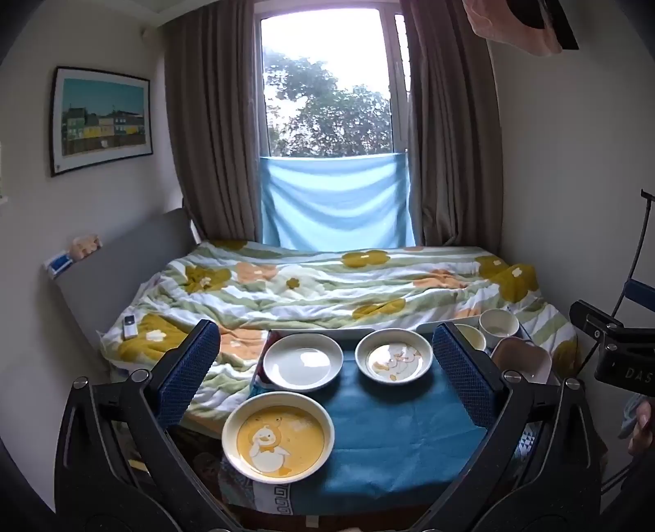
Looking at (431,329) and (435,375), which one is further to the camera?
(431,329)

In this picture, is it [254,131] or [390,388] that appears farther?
[254,131]

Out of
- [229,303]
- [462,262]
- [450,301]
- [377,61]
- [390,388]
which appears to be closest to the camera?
[390,388]

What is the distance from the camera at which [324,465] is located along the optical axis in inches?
12.15

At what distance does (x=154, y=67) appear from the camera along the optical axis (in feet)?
3.30

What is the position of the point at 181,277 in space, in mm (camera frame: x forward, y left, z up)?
(1082, 716, -126)

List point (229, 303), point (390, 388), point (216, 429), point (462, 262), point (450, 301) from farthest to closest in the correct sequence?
point (462, 262), point (229, 303), point (450, 301), point (216, 429), point (390, 388)

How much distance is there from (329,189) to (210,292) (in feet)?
3.33

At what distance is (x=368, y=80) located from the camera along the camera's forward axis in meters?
1.43

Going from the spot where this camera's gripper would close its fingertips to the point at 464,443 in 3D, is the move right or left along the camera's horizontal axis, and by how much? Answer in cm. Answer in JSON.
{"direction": "right", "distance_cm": 24.2}

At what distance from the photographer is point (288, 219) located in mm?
1752

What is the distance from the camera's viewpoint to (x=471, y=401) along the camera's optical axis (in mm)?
69

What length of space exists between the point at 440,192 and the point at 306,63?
1.26 metres

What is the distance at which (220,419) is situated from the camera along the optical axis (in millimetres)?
568

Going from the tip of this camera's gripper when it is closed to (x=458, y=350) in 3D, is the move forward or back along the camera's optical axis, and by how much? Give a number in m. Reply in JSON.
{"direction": "back", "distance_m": 0.046}

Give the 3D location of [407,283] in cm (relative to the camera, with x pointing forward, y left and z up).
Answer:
(116.9, -37.9, -15.4)

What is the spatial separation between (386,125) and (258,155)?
885 millimetres

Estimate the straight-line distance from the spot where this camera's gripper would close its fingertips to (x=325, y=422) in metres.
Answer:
0.37

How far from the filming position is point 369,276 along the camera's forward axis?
4.104 feet

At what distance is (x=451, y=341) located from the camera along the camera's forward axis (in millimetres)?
91

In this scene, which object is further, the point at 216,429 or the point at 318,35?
the point at 318,35

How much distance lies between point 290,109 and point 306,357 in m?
1.55

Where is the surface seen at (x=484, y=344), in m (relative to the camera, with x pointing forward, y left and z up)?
(0.452, -0.343, -0.205)

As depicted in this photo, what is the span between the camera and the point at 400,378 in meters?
0.47

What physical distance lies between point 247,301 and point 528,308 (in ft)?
4.15

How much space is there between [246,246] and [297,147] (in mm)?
750

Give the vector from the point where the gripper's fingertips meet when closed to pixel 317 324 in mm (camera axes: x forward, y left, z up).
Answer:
(838, 43, -253)
